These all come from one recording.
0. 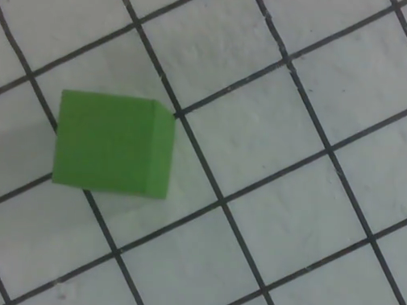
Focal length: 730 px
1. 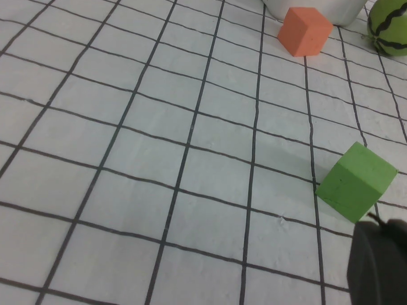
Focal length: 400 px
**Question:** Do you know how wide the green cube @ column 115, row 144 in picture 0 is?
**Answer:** about 0.044 meters

